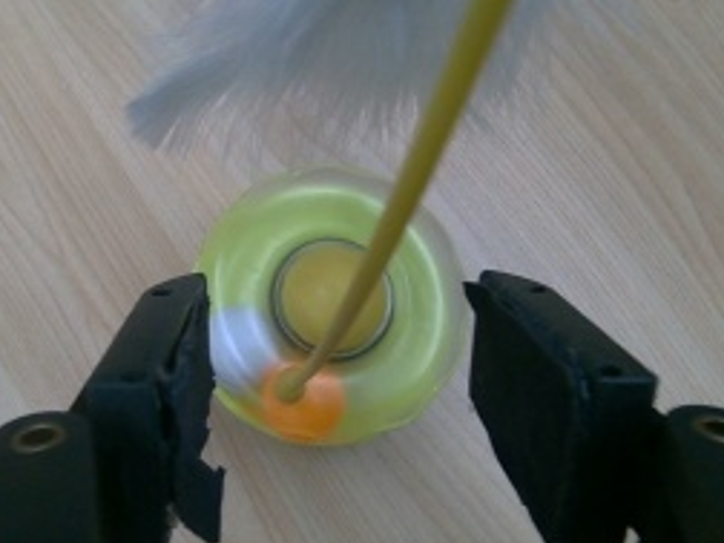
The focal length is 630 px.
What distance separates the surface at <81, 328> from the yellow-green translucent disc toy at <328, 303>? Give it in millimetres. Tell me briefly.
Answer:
roughly 101 mm
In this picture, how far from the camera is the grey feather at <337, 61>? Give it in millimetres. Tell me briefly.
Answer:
I'd estimate 266 mm.
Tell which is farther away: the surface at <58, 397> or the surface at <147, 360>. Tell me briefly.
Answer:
The surface at <58, 397> sits farther back.
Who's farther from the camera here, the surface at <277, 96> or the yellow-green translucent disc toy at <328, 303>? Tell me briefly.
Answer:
I'd go with the surface at <277, 96>.
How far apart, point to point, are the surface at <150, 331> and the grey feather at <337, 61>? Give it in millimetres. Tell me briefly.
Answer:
Estimated: 208 mm.
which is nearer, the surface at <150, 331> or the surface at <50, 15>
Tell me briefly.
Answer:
It's the surface at <150, 331>.
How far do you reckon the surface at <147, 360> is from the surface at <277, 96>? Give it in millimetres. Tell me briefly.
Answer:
Approximately 200 mm.
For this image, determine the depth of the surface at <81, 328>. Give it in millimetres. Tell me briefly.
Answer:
I'd estimate 219 mm.
